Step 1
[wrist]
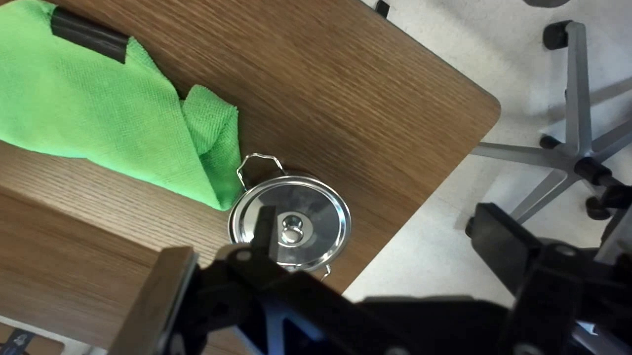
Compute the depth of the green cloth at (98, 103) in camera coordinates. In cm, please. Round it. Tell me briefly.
Looks like 26 centimetres.

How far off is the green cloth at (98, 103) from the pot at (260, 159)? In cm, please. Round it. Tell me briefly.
Roughly 12 centimetres.

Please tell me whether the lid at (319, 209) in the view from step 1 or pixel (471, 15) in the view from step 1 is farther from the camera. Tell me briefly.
Pixel (471, 15) in the view from step 1, by depth.

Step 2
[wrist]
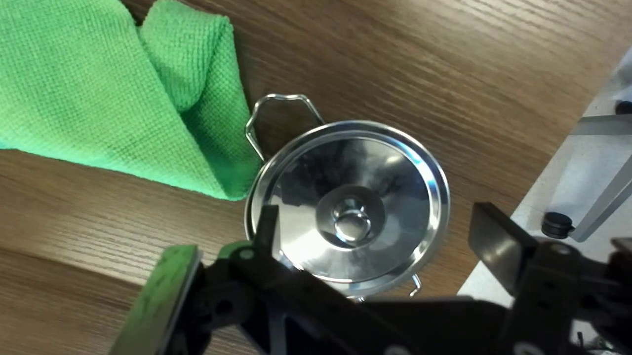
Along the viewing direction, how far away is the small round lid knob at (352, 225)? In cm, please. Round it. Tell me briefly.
18 centimetres from the camera.

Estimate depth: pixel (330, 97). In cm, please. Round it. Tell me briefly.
I'd say 19 centimetres.

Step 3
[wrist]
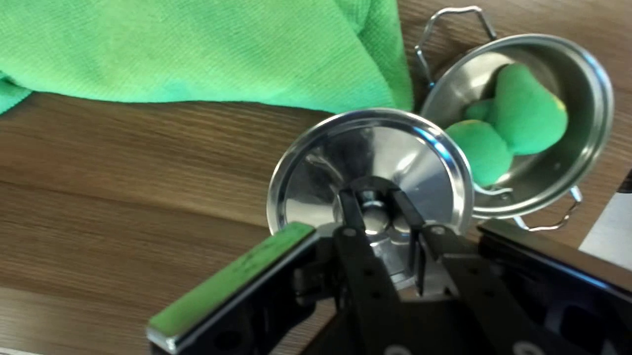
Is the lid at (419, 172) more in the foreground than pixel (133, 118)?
yes

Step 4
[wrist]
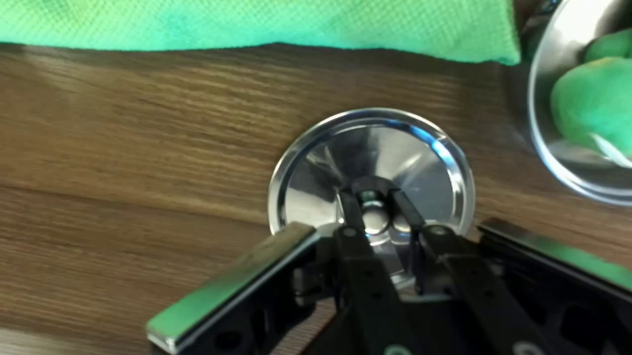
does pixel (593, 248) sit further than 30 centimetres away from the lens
no

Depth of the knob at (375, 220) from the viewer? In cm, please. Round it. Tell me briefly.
Close to 16 centimetres.

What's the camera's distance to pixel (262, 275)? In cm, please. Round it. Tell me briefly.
10 centimetres, roughly.

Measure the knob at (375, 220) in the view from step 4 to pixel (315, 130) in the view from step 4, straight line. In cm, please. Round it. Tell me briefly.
That's roughly 5 centimetres.

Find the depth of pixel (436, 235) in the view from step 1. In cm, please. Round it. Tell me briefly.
Close to 121 centimetres.

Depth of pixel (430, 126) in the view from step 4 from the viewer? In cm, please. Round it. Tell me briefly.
Somewhere near 16 centimetres.

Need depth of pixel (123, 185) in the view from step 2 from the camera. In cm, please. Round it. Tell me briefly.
Maybe 21 centimetres.

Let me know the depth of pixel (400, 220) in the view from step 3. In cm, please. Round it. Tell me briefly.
Close to 15 centimetres.

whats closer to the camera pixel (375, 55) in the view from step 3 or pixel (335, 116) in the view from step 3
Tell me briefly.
I'd say pixel (335, 116) in the view from step 3.

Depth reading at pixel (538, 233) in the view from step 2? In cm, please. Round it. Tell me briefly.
Roughly 102 centimetres from the viewpoint.

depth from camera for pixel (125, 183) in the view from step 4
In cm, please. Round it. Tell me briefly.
The depth is 17 centimetres.

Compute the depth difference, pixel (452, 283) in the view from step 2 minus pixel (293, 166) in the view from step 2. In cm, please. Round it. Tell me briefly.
Pixel (452, 283) in the view from step 2 sits 6 centimetres further back.

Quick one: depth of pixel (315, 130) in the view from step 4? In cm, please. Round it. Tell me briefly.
Approximately 16 centimetres.

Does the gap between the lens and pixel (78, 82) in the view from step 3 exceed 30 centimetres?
no

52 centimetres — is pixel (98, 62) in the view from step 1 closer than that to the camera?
yes

